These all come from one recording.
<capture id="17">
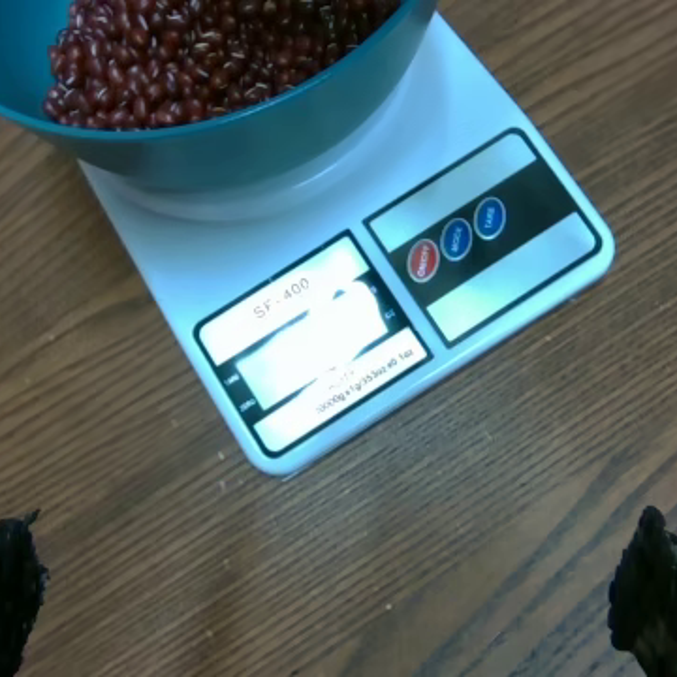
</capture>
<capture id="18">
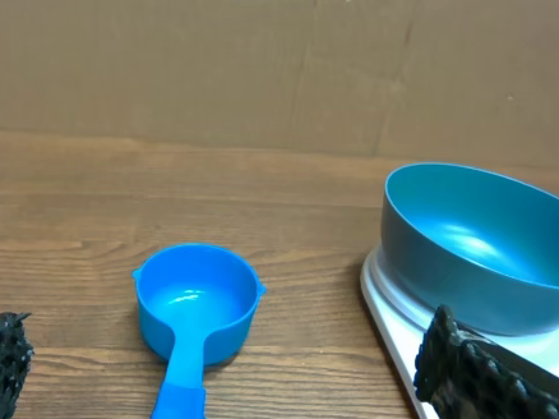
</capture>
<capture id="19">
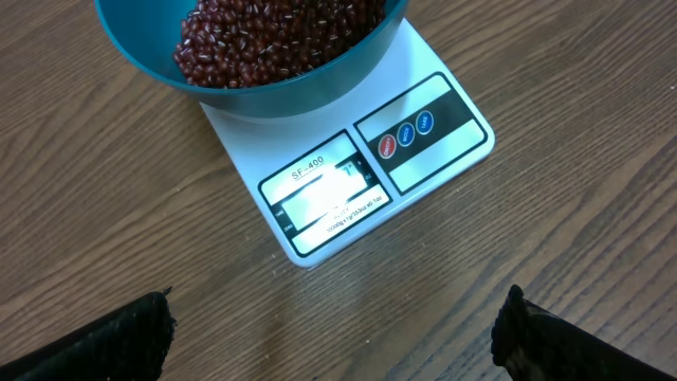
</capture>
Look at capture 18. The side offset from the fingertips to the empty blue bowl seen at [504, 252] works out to 9.7in to the right.
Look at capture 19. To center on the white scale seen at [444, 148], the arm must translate right.
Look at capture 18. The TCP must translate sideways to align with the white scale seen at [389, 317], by 4.8in to the right.
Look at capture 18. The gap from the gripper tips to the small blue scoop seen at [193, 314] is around 9.3in.
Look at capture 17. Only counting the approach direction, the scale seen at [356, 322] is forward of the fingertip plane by 5.0in.
